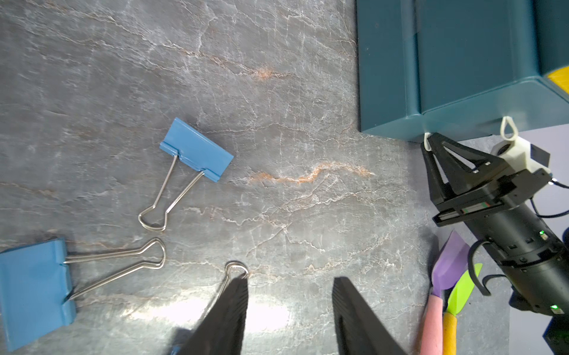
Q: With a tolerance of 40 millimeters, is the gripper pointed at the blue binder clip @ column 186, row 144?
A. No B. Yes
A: A. No
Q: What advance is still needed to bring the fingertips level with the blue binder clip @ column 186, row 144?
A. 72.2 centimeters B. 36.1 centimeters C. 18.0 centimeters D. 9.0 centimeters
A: D. 9.0 centimeters
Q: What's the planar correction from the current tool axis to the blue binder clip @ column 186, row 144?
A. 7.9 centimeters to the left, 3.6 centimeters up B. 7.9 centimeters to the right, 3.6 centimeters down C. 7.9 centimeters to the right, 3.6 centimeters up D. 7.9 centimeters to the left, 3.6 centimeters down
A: A. 7.9 centimeters to the left, 3.6 centimeters up
